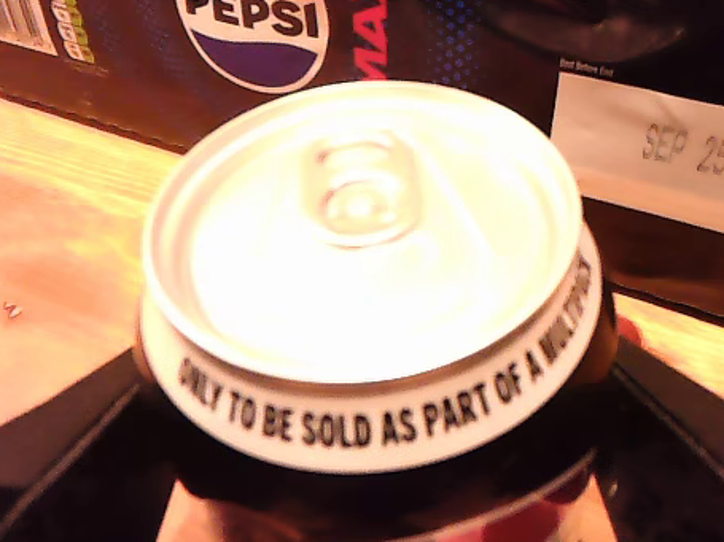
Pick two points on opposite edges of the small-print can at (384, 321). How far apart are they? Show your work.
Physical size ≈ 5.6 cm
Edge pixels: (140, 321), (613, 321)
Size in pixels = 613 - 140 = 473 px
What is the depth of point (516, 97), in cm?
19.2
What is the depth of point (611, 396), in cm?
9.9
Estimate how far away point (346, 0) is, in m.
0.203
